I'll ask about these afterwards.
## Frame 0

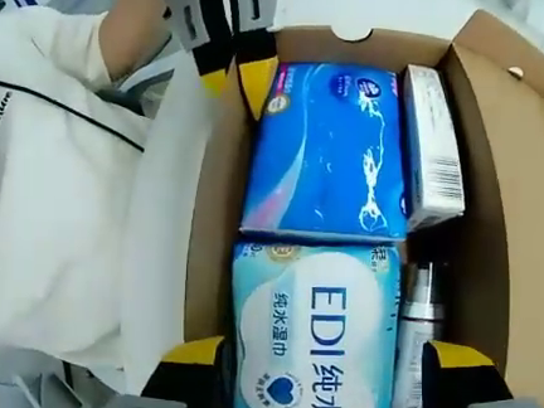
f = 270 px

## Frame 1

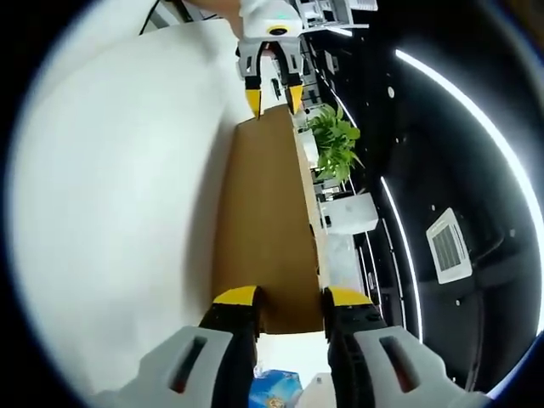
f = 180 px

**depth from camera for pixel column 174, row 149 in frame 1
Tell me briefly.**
12.7 centimetres from the camera.

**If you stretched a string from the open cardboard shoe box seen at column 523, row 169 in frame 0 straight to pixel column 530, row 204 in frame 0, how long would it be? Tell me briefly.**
Roughly 2.3 centimetres in a straight line.

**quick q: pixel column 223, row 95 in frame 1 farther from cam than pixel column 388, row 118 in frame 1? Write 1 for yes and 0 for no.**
0

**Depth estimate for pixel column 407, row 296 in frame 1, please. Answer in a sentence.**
The depth is 350.9 centimetres.

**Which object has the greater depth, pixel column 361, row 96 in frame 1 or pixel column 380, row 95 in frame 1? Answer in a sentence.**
It's pixel column 361, row 96 in frame 1.

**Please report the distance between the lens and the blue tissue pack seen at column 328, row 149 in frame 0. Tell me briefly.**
Approximately 15.9 centimetres.

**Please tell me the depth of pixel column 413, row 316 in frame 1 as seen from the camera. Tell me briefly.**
Roughly 304.9 centimetres.

